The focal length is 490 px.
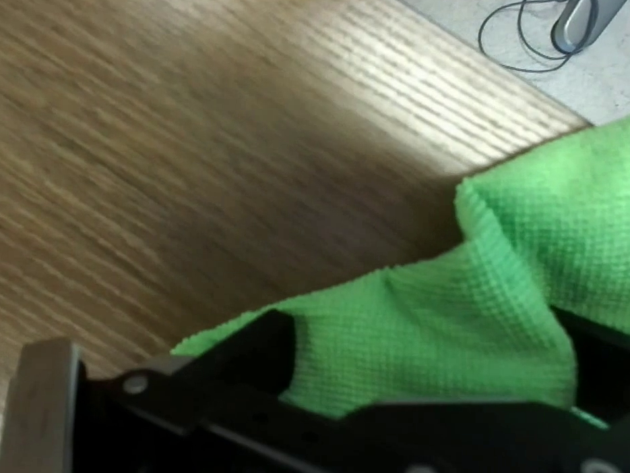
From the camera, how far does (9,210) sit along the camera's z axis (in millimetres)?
145

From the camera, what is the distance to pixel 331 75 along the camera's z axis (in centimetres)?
14.0

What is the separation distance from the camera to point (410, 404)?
0.092 meters

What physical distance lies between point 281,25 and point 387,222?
6.4cm

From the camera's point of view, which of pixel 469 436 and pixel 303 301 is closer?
pixel 469 436

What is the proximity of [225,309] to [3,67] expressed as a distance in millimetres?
94

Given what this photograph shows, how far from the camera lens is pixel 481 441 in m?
0.082

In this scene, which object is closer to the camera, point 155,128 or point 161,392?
point 161,392

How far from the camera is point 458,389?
0.122 m

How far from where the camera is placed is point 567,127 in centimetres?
14.2

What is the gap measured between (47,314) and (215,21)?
9.9cm

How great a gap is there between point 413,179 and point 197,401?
8.7 centimetres

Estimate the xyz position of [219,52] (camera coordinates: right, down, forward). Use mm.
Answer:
(-27, -52, 140)

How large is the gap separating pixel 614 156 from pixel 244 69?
10.1 centimetres

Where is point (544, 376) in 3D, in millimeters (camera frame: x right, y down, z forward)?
(55, 34, 119)

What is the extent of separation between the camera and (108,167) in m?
0.144

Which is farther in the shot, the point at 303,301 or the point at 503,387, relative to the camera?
the point at 303,301

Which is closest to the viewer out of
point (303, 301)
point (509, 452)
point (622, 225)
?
point (509, 452)

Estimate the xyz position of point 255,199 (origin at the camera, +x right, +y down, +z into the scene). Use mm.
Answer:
(-18, -11, 144)

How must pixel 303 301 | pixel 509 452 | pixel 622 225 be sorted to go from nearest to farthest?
pixel 509 452, pixel 622 225, pixel 303 301

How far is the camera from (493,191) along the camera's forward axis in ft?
0.426

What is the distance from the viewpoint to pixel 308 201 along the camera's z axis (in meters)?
0.144

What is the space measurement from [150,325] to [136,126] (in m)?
0.059
